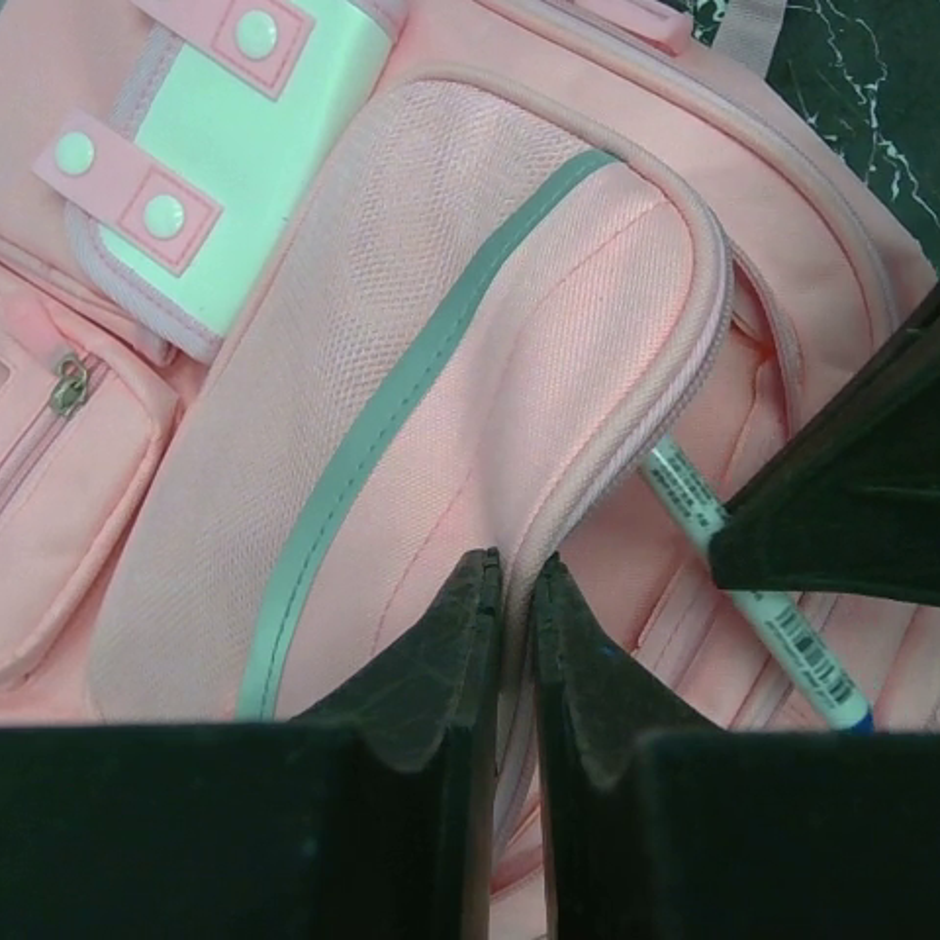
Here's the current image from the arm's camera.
the bag at column 108, row 494–the pink strap at column 91, row 165 distance:
9.9cm
the pink strap at column 91, row 165 span across:
2.4cm
camera-to-bag distance:
24.7cm
the pink strap at column 91, row 165 depth estimate:
25.2cm
